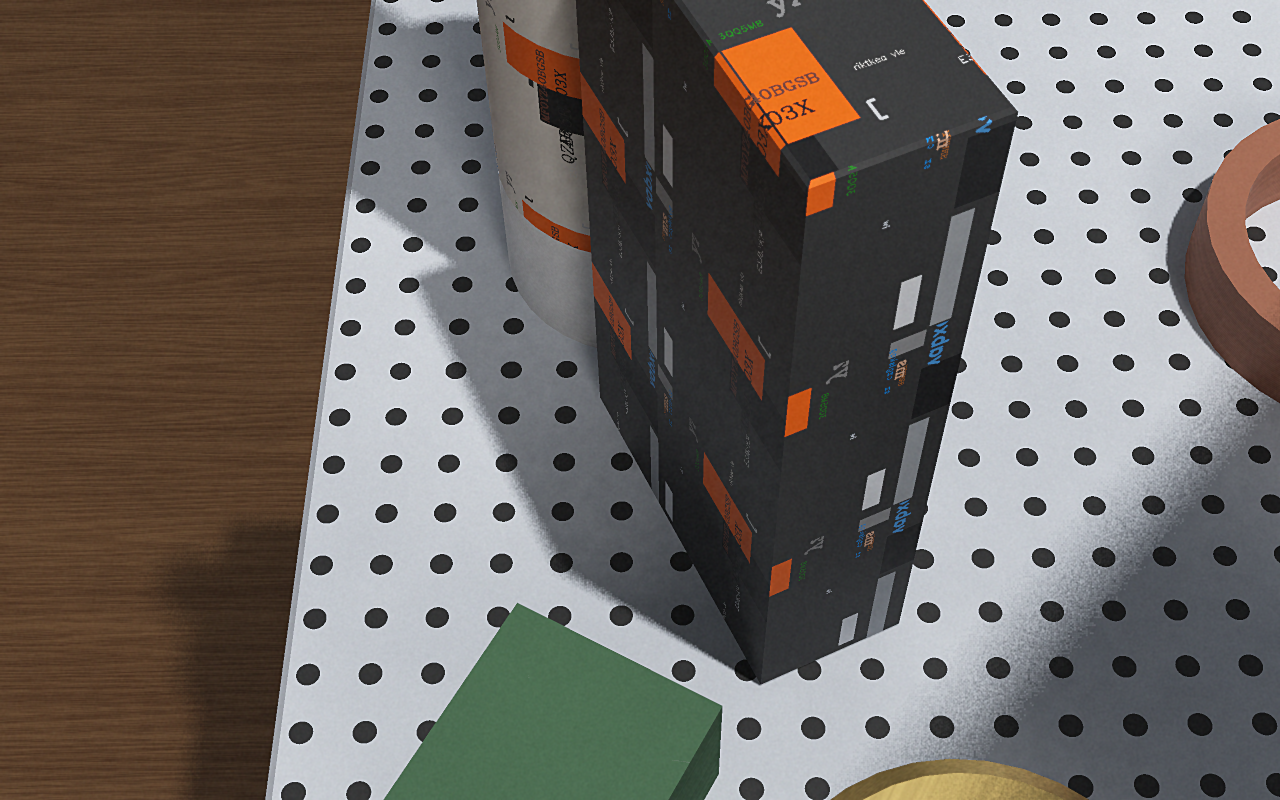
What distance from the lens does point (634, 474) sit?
0.433 m

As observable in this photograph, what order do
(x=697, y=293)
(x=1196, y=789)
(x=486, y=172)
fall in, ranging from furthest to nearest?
(x=486, y=172) > (x=1196, y=789) > (x=697, y=293)

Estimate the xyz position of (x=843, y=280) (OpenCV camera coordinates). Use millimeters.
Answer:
(34, -20, 280)

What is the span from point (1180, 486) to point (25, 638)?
112.8 cm

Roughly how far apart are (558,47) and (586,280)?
0.079m

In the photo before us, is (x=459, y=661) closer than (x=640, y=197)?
No

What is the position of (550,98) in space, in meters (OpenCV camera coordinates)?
(-0.021, -0.069, 0.385)

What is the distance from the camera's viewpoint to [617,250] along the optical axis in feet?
1.230

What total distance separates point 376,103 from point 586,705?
0.758 ft

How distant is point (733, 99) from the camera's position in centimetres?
27.3

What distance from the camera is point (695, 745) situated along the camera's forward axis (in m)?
0.350

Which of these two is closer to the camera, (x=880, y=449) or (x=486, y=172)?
(x=880, y=449)

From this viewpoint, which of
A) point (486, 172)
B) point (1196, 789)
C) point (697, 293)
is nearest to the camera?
point (697, 293)

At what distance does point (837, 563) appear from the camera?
364 millimetres

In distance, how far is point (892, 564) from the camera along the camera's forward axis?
1.239 feet

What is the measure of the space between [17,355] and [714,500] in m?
1.278

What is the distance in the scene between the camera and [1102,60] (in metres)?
0.518

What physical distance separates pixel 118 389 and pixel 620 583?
1169mm

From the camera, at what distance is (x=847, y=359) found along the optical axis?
301 mm

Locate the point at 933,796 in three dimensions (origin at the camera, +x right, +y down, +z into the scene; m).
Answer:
(0.044, 0.060, 0.254)

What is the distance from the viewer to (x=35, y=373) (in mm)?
1501

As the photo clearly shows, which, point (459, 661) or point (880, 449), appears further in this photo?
point (459, 661)
